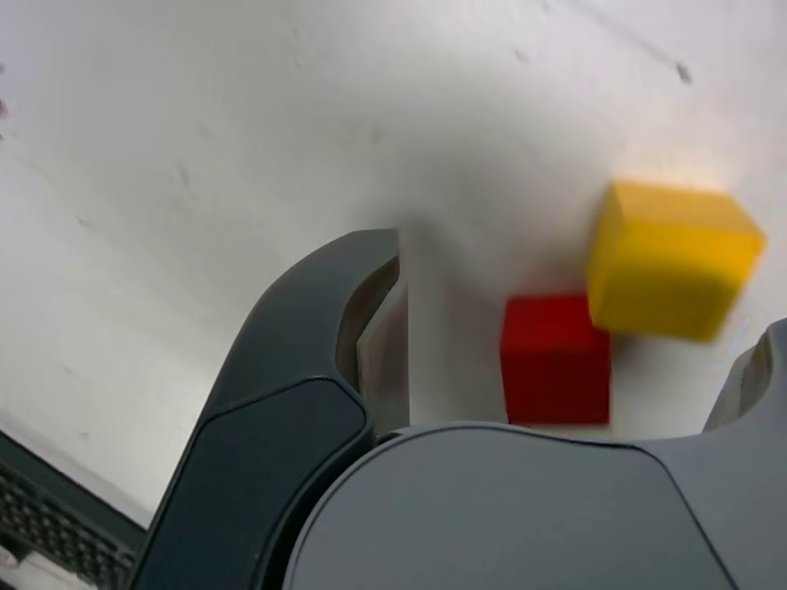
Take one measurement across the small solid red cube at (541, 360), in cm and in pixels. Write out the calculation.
True span ≈ 3.7 cm
Endpoints: (501, 360), (610, 360)
Span in the image = 610 - 501 = 109 px
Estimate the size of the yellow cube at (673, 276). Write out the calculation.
True span ≈ 4.9 cm
Endpoints: (666, 335), (684, 190)
Span in the image = sqrt((684 - 666)^2 + (335 - 190)^2) = 146 px
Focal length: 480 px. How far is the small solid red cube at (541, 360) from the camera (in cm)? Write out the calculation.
Depth = focal length * true span / span in the image = 480 * 3.7 / 109 = 16.3 cm
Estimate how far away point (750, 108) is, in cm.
15.0
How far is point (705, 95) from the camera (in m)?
0.151
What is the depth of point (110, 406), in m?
0.328
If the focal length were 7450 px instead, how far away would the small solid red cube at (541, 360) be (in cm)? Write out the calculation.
Depth = focal length * true span / span in the image = 7450 * 3.7 / 109 = 252.9 cm
